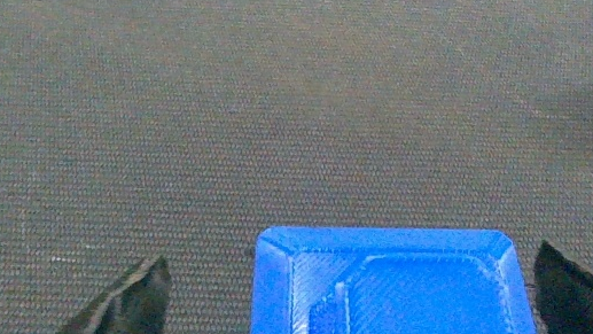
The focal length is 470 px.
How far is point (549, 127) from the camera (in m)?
0.19
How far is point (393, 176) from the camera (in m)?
0.17
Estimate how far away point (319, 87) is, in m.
0.20
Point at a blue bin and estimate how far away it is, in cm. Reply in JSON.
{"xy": [387, 329], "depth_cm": 7.1}
